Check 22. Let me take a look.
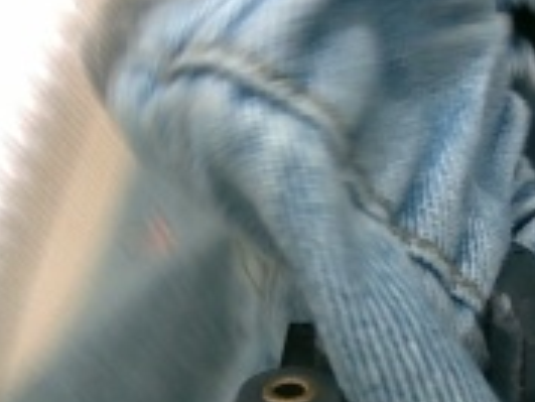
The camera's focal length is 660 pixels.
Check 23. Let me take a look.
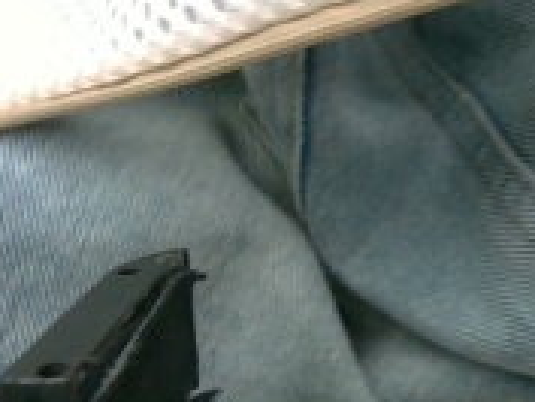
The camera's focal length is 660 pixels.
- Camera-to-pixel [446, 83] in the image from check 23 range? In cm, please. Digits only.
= 10.7
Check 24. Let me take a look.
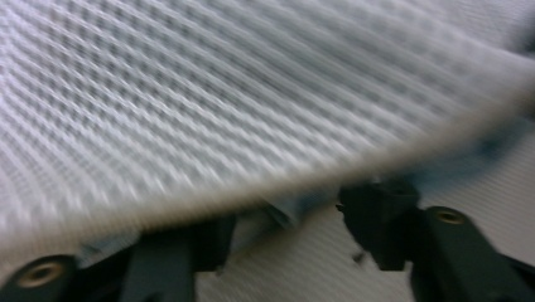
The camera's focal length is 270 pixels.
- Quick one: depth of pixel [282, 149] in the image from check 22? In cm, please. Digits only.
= 8.0
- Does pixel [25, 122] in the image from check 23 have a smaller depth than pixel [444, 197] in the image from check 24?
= yes
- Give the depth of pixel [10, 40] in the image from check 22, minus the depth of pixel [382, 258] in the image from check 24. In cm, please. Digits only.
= 21.5
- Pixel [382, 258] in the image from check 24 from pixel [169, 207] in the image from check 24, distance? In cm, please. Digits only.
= 5.7
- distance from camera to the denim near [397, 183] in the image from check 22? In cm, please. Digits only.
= 8.5
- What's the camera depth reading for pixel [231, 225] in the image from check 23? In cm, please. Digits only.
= 11.3
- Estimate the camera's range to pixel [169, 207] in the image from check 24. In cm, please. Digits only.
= 6.7
